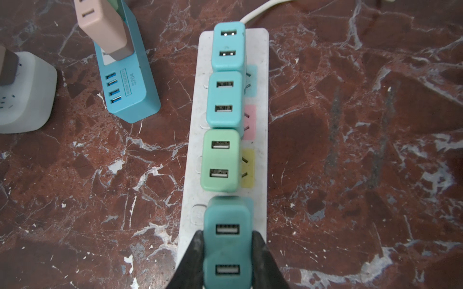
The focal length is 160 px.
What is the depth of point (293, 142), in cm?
18.1
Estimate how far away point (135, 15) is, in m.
0.247
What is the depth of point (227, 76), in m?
0.122
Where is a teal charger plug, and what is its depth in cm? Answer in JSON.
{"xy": [127, 81], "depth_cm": 18.8}
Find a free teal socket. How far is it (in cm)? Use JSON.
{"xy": [227, 264], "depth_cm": 8.3}
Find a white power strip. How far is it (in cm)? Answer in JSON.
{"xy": [196, 198], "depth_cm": 15.3}
